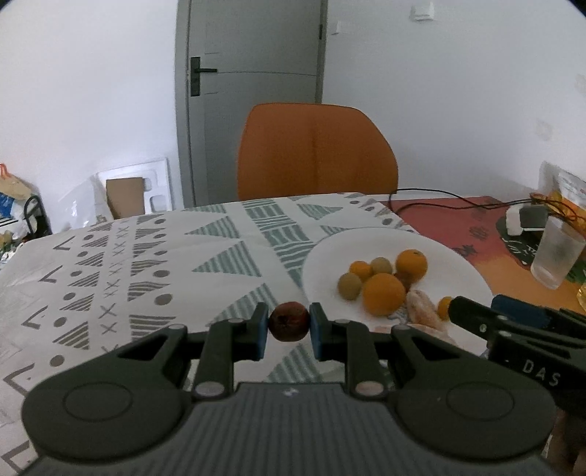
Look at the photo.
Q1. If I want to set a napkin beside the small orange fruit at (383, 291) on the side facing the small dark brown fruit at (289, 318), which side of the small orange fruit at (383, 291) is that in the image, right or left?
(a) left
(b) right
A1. a

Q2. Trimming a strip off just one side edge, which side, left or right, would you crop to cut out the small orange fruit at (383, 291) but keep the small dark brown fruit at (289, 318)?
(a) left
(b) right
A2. b

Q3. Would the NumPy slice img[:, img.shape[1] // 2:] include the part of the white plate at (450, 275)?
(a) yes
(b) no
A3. a

